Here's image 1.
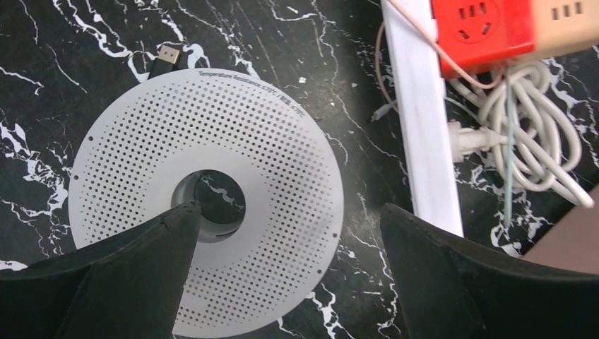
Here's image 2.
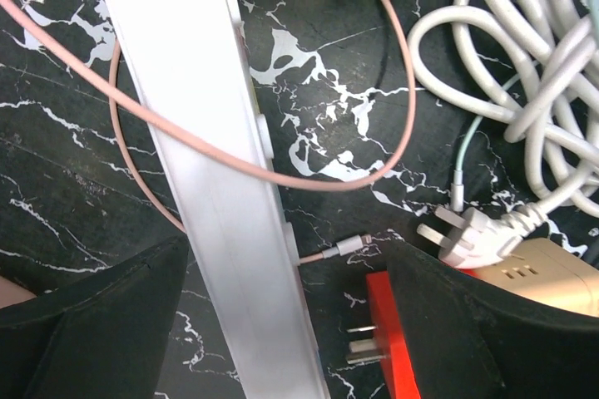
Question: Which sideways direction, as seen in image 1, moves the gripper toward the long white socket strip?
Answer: Right.

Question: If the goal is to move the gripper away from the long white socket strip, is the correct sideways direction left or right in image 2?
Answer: Right.

